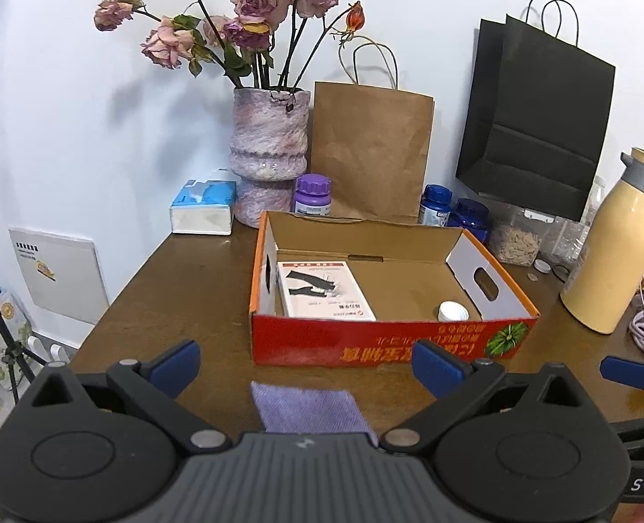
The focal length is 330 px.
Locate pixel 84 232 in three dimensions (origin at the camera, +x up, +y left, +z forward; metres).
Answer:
(0.078, 0.630, 0.719)

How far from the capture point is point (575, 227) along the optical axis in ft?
1.992

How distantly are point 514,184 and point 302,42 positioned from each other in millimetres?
442

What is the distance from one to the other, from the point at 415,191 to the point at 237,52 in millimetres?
371

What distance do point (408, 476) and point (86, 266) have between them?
0.988m

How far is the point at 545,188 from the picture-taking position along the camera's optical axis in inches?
19.08

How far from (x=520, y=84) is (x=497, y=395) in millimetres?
537

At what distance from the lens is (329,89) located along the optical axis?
1.617ft

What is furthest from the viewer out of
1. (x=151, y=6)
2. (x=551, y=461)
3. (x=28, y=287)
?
(x=28, y=287)

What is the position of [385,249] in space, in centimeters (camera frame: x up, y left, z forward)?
(1.8, -10.0, 51.7)

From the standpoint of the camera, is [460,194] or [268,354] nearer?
[268,354]

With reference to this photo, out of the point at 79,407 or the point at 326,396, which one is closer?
the point at 79,407

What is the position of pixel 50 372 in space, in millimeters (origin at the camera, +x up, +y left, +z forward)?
(-32, 77, 67)

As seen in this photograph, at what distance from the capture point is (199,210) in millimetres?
501

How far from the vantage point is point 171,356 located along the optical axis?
109 millimetres

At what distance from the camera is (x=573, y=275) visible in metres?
0.467

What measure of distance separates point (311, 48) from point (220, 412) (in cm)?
56.7

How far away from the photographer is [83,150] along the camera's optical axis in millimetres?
602

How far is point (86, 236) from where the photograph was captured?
72.6 cm

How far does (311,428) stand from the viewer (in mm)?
218

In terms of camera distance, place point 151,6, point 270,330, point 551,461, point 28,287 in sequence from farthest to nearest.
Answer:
point 28,287
point 151,6
point 270,330
point 551,461

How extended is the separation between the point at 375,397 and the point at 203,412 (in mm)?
161

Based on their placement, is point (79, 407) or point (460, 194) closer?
point (79, 407)
